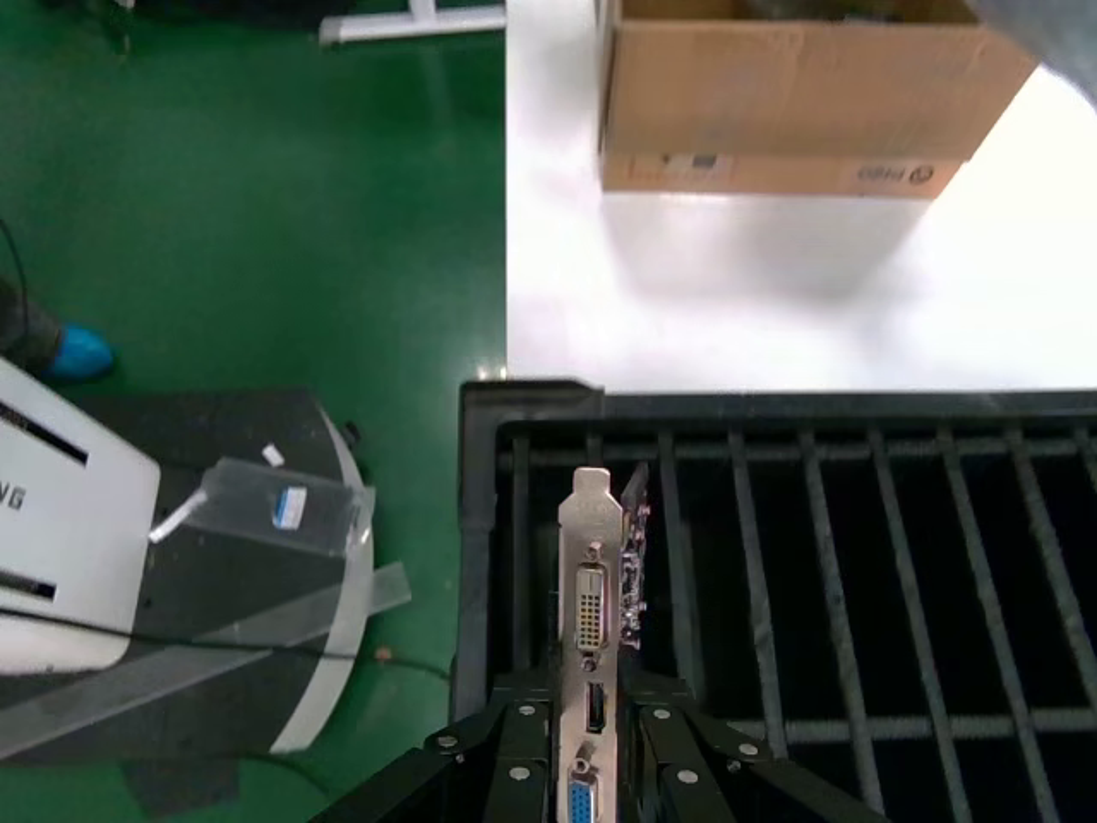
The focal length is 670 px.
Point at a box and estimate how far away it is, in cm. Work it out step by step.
Pixel: (722, 102)
Edge pixels: (600, 98), (1012, 98)
Apparent size = 1012 - 600 = 412 px
Physical size ≈ 31.1 cm
Distance = focal length · physical size / apparent size = 670 · 31.1 / 412 = 50.6 cm
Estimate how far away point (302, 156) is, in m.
1.557
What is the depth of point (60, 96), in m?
1.627
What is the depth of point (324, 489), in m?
0.950
